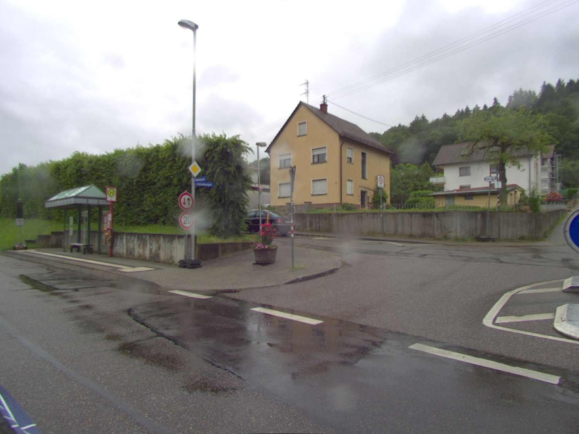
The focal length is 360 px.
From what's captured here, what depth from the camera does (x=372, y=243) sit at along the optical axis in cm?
1706

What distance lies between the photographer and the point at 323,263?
37.2 feet

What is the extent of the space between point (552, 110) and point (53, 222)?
30.1m

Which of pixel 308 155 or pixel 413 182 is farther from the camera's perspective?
pixel 413 182

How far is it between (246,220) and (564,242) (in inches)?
454

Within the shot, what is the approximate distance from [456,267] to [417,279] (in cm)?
190

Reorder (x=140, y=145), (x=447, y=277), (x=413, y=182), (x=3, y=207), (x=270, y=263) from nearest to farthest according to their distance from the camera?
(x=447, y=277) < (x=270, y=263) < (x=140, y=145) < (x=3, y=207) < (x=413, y=182)

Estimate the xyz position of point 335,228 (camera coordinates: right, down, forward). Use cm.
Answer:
(269, 63, 2127)

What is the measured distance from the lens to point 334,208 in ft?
84.6

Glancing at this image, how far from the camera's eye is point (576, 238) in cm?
498

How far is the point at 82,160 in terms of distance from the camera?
22837 mm

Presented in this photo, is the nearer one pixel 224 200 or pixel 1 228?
pixel 224 200

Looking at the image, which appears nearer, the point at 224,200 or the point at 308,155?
the point at 224,200

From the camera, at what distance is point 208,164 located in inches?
560

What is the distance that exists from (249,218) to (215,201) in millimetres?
1824

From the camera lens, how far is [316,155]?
32458 millimetres

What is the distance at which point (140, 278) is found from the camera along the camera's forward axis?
997cm

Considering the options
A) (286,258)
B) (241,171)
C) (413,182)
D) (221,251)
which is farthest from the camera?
(413,182)

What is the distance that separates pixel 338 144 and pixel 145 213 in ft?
57.2

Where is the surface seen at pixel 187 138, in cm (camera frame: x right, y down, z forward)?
(-451, -337, 1590)

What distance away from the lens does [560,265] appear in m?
5.02

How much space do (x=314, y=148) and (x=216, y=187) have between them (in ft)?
63.6

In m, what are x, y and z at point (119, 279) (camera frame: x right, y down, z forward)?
(-4.96, 1.78, 10.52)
